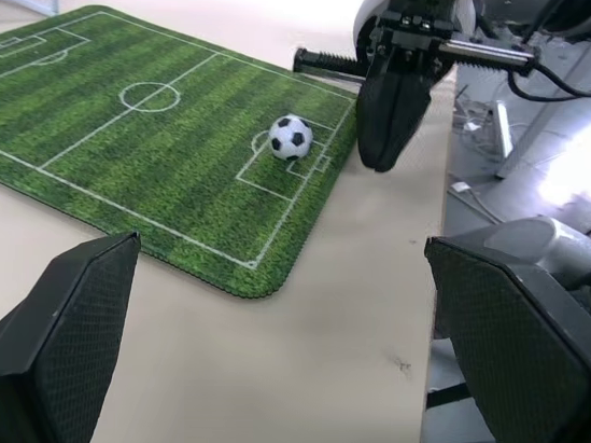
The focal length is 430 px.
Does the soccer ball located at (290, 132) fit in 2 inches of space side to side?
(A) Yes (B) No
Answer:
(A) Yes
